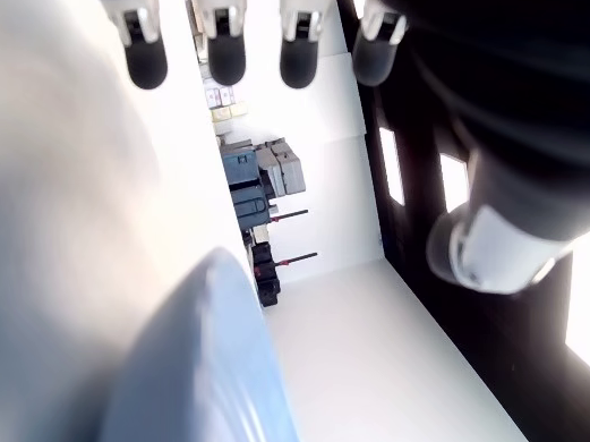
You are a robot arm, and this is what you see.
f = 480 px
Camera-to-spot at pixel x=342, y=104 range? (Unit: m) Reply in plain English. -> The spot at pixel x=342, y=104 is at a depth of 4.18 m.
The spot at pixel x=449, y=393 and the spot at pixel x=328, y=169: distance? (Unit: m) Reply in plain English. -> The distance separating the spot at pixel x=449, y=393 and the spot at pixel x=328, y=169 is roughly 2.29 m.
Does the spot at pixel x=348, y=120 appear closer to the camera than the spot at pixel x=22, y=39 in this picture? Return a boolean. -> False
